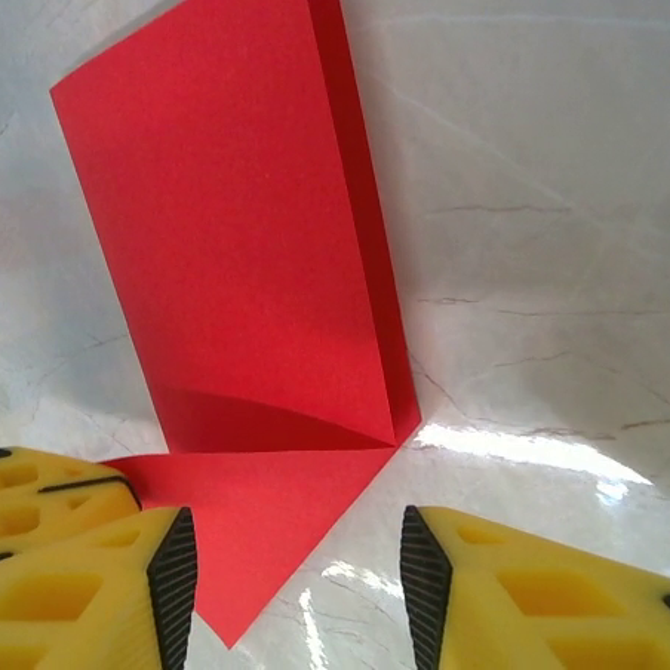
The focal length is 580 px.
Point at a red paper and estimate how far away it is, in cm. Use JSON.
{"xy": [214, 129], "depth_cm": 12.5}
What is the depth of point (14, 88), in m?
0.19
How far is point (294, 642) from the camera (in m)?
0.18
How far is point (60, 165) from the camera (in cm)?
18.2
